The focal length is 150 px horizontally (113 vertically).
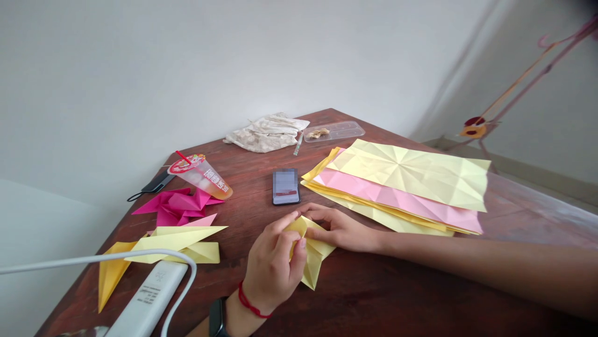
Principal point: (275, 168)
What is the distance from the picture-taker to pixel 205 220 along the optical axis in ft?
1.181

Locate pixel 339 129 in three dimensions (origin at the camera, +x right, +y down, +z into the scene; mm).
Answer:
(260, -210, 596)

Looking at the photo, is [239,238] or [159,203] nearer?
[239,238]

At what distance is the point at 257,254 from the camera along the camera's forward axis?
0.213 meters

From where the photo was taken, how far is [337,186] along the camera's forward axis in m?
0.356

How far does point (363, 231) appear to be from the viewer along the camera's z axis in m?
0.223

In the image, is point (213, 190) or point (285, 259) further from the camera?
point (213, 190)

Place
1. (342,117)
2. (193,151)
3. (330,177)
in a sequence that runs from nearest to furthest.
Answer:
1. (330,177)
2. (342,117)
3. (193,151)

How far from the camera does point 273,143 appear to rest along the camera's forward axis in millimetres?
575

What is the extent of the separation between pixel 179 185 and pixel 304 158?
1.641ft

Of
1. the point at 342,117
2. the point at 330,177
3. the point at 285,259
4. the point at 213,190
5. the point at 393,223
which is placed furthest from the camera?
the point at 342,117

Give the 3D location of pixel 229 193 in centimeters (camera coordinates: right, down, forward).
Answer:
(-14.3, 10.2, 44.3)

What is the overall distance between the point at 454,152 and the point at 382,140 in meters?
1.157

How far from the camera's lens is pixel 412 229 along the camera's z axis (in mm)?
261

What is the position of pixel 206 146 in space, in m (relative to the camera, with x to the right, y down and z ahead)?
(-0.388, -0.156, 0.810)

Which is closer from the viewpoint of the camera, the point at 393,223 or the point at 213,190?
the point at 393,223

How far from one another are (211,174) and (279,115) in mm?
600

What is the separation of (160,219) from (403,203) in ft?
1.941

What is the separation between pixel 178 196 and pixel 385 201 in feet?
1.724

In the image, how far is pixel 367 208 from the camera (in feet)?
1.008

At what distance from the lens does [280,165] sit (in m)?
0.499

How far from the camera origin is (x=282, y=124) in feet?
2.159

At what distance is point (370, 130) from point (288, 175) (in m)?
0.401
